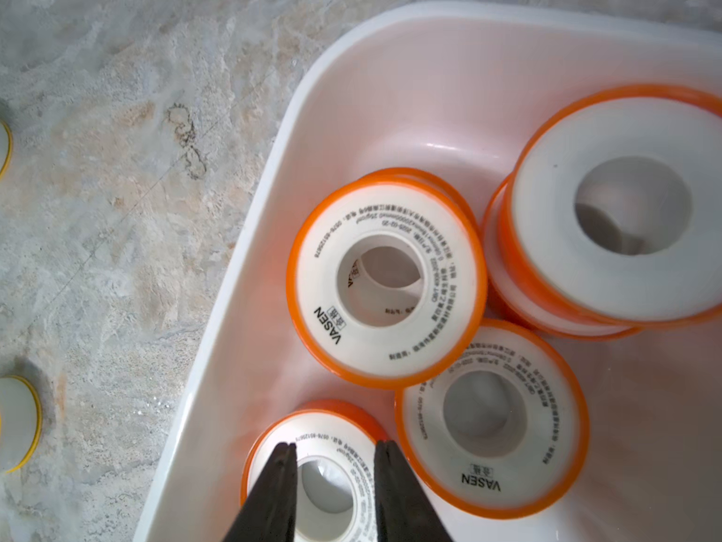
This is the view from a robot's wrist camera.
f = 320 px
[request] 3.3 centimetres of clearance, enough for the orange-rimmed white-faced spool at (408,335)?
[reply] Nope
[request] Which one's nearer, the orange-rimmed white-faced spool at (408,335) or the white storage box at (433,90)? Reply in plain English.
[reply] In the comparison between the orange-rimmed white-faced spool at (408,335) and the white storage box at (433,90), the closer to the camera is the orange-rimmed white-faced spool.
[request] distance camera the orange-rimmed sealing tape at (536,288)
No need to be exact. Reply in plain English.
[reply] The orange-rimmed sealing tape at (536,288) lies at roughly 11 centimetres from the camera.
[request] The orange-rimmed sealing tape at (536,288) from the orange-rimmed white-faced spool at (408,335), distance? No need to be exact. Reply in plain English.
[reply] Going straight from the orange-rimmed sealing tape at (536,288) to the orange-rimmed white-faced spool at (408,335) covers 5 centimetres.
